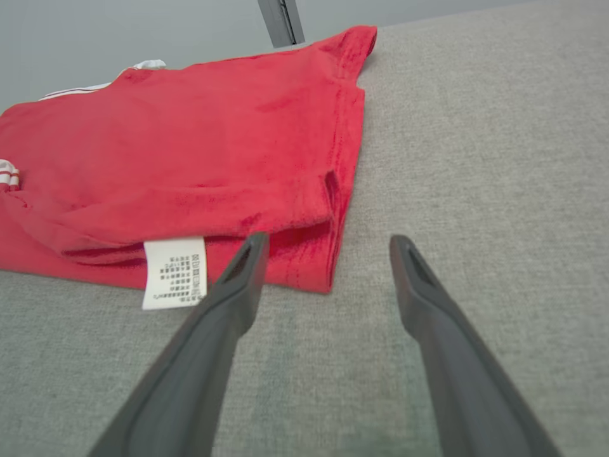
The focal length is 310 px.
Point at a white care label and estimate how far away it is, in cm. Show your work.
Pixel: (175, 273)
Endpoints: (172, 239), (175, 307)
Size in pixels = sqrt((175 - 172)^2 + (307 - 239)^2) = 68 px
Physical size ≈ 3.1 cm
Distance = focal length * physical size / size in pixels = 310 * 3.1 / 68 = 14.1 cm
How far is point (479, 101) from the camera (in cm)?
19.1
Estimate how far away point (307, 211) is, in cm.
13.4
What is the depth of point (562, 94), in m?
0.183
